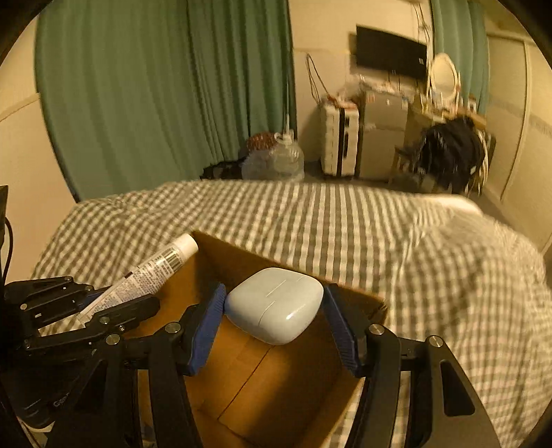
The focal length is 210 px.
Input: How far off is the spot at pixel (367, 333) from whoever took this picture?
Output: 0.07 meters
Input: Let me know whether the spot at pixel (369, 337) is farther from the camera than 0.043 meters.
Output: yes
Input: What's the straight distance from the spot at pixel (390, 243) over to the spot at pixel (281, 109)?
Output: 1.93 meters
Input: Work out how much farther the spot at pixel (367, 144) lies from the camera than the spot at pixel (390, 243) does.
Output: 1.24 meters
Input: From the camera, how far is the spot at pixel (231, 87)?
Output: 1.69 meters
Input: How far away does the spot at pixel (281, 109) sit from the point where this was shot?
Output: 1.83 meters
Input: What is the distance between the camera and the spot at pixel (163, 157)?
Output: 1.24 meters
